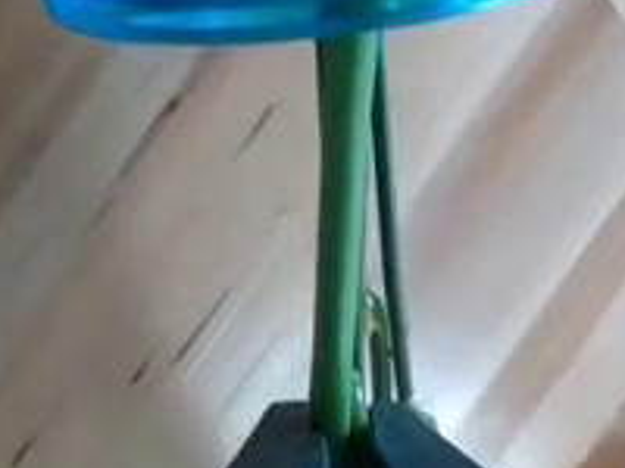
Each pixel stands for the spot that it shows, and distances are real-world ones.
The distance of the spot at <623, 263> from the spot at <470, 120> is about 0.06 metres.
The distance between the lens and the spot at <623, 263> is 0.20 metres.
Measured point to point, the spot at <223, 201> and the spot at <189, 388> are 0.03 metres apart.
